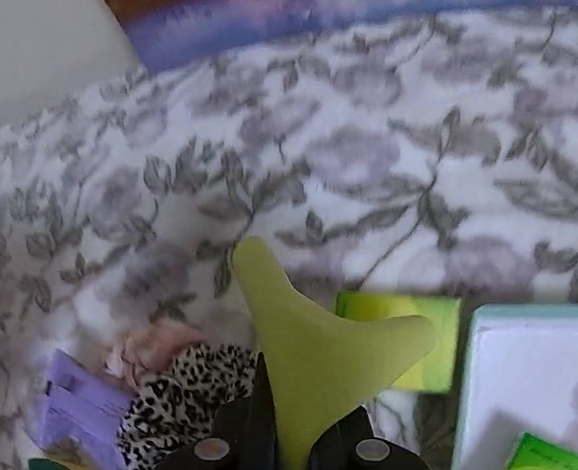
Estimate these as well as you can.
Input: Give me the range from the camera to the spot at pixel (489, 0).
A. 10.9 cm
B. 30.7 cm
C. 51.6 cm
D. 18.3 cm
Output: B
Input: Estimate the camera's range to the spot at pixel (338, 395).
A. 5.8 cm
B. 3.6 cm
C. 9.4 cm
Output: C
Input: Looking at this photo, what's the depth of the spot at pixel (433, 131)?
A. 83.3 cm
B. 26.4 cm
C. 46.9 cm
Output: B
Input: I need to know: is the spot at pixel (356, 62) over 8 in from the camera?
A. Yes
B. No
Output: A
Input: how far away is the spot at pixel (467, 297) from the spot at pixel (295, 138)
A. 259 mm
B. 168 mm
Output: B
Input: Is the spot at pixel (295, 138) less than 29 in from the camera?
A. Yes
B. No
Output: A
